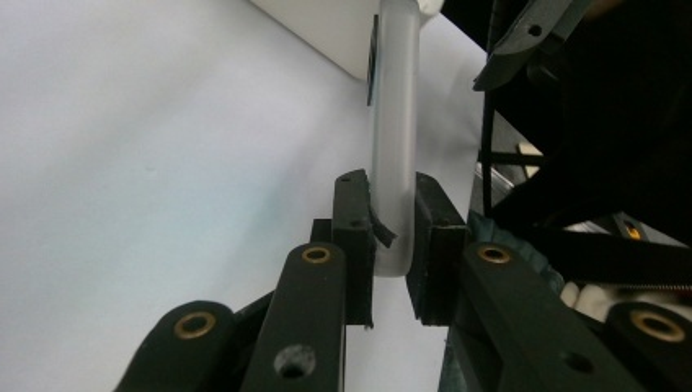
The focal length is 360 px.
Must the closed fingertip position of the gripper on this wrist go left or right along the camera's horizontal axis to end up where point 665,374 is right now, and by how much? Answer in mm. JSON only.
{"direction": "right", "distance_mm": 34}

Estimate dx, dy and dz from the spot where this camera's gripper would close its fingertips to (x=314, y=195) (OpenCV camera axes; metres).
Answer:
(-0.034, -0.003, 0.159)

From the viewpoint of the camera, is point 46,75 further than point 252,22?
No

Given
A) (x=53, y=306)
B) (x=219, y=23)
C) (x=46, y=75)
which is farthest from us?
(x=219, y=23)

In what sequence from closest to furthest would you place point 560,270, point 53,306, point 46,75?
point 53,306 → point 46,75 → point 560,270

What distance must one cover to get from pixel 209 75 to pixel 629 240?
0.426 m

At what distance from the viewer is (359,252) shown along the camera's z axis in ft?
0.263

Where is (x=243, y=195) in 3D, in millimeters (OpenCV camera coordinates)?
(-70, -1, 243)

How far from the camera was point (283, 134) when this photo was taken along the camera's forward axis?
0.277 meters

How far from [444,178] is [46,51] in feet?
1.051

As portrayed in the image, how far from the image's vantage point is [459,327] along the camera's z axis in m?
0.078

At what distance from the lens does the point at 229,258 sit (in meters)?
0.223

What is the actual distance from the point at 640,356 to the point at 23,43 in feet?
1.009

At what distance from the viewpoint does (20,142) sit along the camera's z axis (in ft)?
0.630

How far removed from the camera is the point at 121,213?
203mm

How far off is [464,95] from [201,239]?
34.1 centimetres

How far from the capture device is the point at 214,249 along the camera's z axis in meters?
0.221

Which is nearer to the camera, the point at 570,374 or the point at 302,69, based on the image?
the point at 570,374

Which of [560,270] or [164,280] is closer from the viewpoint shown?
[164,280]

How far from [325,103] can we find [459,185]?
0.516ft

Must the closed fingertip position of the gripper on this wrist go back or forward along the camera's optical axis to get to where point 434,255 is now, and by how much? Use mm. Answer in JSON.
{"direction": "back", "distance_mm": 32}

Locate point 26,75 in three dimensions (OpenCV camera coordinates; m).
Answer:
(-0.187, -0.070, 0.206)

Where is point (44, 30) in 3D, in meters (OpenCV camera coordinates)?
(-0.188, -0.104, 0.220)

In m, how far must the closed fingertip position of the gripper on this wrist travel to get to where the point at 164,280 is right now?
0.152

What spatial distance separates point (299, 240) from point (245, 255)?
0.040 m

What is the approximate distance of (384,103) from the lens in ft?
0.320

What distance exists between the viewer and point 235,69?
0.278m
